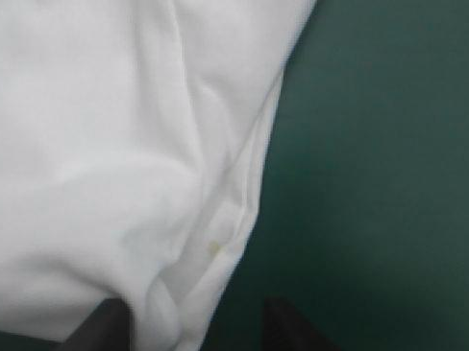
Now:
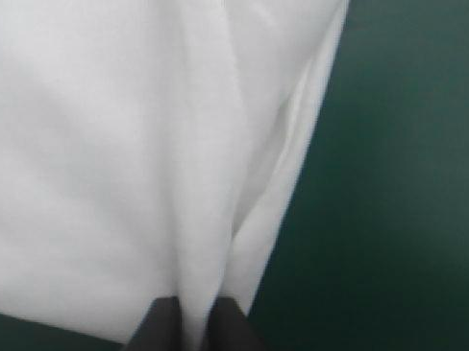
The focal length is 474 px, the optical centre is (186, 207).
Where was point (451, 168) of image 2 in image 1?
[360, 222]
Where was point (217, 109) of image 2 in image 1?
[181, 172]
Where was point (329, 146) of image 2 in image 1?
[268, 203]
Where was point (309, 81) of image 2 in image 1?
[252, 152]
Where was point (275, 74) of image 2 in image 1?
[226, 146]
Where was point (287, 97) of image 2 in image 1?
[236, 164]
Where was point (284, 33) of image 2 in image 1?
[233, 116]
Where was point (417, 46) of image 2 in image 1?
[331, 130]
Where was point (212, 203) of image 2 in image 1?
[176, 247]
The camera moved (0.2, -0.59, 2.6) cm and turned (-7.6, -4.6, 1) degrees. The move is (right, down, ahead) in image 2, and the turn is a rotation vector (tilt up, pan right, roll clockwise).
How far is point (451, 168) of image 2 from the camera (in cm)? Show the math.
In image 1: (360, 222)
Lens distortion: small
Without the rotation = (360, 222) rotated by (7.6, 4.6, -1) degrees = (405, 155)
Shift in x = 405 − 451 = -46 px
Pixels from centre = 405 − 186 = 219 px
Depth = (focal length × move right − pixels from centre × move ahead) / shift = (474 × 0.2 − 219 × 2.6) / (-46) = (94.8 − 569.4) / (-46) = -474.6 / (-46) = 10.3 cm
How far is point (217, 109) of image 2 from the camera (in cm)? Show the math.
In image 1: (181, 172)
Lens distortion: small
Without the rotation = (181, 172) rotated by (7.6, 4.6, -1) degrees = (218, 107)
Shift in y = 107 − 109 = -2 px, too small to triangulate
Depth ≈ 10.9 cm
